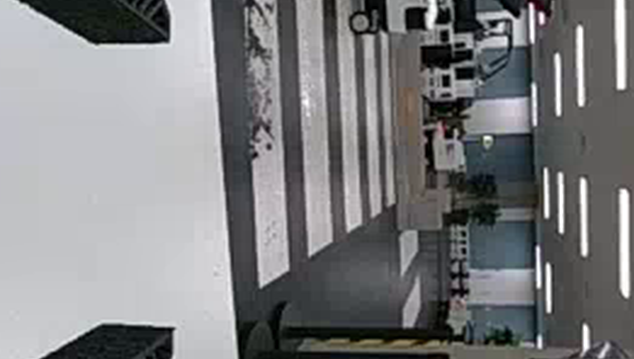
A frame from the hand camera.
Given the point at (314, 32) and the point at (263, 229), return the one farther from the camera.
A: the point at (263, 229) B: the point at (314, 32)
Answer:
B: the point at (314, 32)
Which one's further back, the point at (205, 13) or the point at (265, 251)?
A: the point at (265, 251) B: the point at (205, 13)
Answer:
A: the point at (265, 251)
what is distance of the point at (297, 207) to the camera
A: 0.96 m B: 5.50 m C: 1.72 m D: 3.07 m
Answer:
D: 3.07 m
